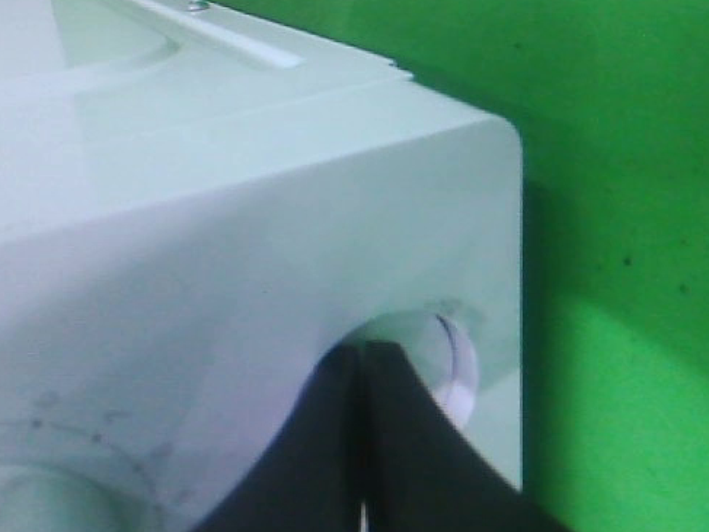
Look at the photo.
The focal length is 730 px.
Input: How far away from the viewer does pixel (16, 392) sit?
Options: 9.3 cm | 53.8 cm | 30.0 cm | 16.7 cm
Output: 9.3 cm
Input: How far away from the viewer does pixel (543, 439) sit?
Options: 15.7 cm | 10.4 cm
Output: 15.7 cm
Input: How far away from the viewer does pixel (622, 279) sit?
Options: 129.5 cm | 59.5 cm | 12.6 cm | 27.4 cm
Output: 12.6 cm
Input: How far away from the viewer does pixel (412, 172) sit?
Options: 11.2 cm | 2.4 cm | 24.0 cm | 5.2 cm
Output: 11.2 cm
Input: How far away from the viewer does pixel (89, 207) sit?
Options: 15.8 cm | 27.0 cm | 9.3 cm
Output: 9.3 cm
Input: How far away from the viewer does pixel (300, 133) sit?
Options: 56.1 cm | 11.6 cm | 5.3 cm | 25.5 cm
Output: 11.6 cm
